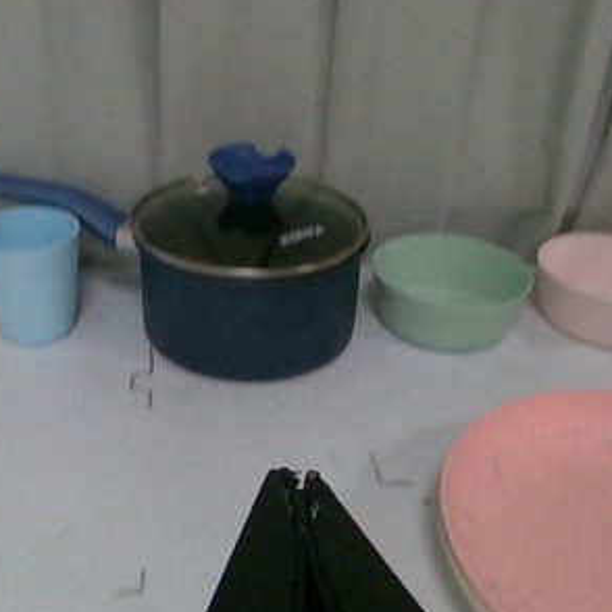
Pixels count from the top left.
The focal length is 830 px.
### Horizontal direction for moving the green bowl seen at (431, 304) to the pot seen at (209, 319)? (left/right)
left

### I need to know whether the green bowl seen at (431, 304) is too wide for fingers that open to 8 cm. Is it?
yes

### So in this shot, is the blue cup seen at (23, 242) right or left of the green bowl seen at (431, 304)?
left

